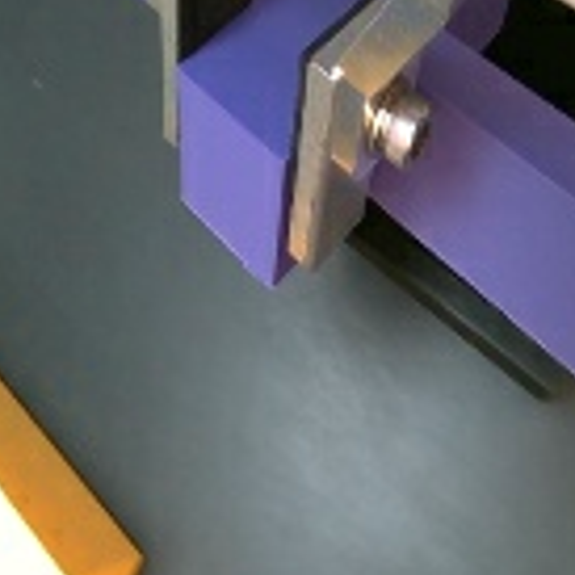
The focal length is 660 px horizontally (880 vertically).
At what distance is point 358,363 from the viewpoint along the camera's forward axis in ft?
0.80

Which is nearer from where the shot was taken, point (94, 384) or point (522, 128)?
point (522, 128)

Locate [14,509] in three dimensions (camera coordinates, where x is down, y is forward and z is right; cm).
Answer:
(5.7, 21.7, -9.4)

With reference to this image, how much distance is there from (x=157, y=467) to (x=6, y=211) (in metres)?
0.12

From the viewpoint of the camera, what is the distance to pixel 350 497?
0.24 m

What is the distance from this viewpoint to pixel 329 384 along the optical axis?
0.804 feet

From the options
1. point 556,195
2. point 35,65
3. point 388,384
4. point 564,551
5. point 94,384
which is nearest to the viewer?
point 556,195

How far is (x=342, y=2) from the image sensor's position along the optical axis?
158 millimetres

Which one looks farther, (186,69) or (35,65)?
(35,65)

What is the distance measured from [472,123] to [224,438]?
145 mm

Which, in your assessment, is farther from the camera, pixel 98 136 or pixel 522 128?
pixel 98 136

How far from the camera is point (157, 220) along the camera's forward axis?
27.4 centimetres

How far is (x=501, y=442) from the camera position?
0.741 ft

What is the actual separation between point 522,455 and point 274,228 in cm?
12.5

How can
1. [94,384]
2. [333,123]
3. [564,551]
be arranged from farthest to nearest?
[94,384], [564,551], [333,123]

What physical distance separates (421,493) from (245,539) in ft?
0.22

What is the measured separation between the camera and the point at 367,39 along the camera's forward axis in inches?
4.70

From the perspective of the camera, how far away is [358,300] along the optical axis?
0.806 ft

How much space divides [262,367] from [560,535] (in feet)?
0.36

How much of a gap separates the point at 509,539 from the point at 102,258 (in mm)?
178

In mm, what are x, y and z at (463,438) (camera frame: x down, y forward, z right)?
(39, 230, 59)

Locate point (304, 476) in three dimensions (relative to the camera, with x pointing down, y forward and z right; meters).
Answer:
(0.052, 0.244, 0.006)

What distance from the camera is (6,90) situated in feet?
1.01
